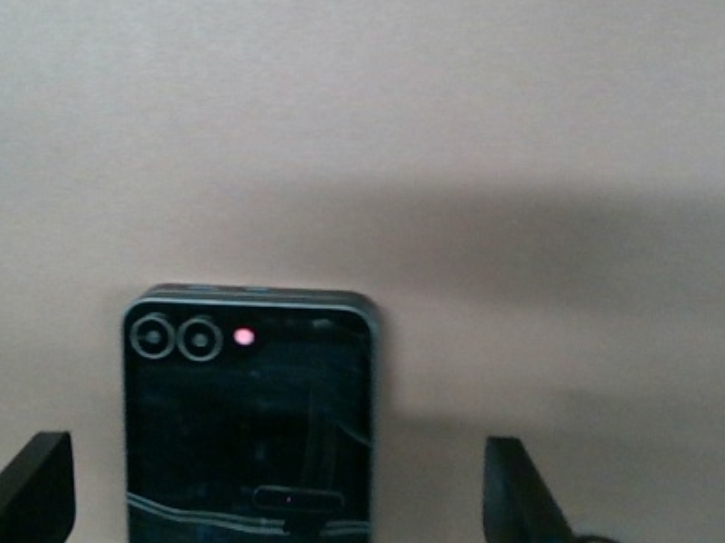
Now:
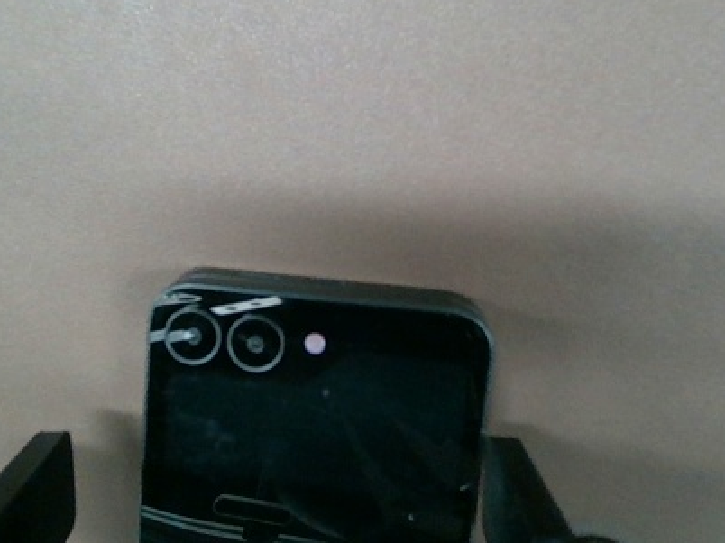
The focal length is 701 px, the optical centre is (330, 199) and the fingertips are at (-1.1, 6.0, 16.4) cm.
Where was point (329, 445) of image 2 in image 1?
[263, 413]
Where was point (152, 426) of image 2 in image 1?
[129, 405]
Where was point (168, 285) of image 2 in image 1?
[133, 298]
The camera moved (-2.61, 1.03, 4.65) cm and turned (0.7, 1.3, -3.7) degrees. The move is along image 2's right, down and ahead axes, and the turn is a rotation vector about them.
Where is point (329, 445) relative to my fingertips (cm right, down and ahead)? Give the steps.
Match in image 1: (263, 413)
Lens distortion: small
Corrected for the turn = (263, 413) rotated by (-0.7, -1.3, 3.7) degrees = (233, 418)
Parallax in x = 233 - 329 = -96 px
Pixels from centre = 233 - 330 = -97 px
Depth = (focal length * move right - pixels from centre * move ahead) / parallax = (701 * (-2.61) - (-97) * 4.65) / (-96) = (-1829.61 - (-451.05)) / (-96) = -1378.56 / (-96) = 14.4 cm
Right of the camera = (x - centre x) * depth / focal length = (329 - 330) * 14.4 / 701 = 0.0 cm
Down from the camera = (y - centre y) * depth / focal length = (445 - 199) * 14.4 / 701 = 5.1 cm
Offset = (right, down, depth) - fingertips = (0.0, 5.1, 14.4) - (-1.1, 6.0, 16.4) = (1.1, -0.9, -2.0) cm
Between the fingers? maybe
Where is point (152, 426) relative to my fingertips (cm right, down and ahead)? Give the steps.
Match in image 1: (129, 405)
Lens distortion: small
Corrected for the turn = (129, 405) rotated by (-0.7, -1.3, 3.7) degrees = (98, 402)
Parallax in x = 98 - 152 = -54 px
Pixels from centre = 98 - 330 = -232 px
Depth = (focal length * move right - pixels from centre * move ahead) / parallax = (701 * (-2.61) - (-232) * 4.65) / (-54) = (-1829.61 - (-1078.8)) / (-54) = -750.81 / (-54) = 13.9 cm
Right of the camera = (x - centre x) * depth / focal length = (152 - 330) * 13.9 / 701 = -3.5 cm
Down from the camera = (y - centre y) * depth / focal length = (426 - 199) * 13.9 / 701 = 4.5 cm
Offset = (right, down, depth) - fingertips = (-3.5, 4.5, 13.9) - (-1.1, 6.0, 16.4) = (-2.4, -1.5, -2.5) cm
Between the fingers? maybe
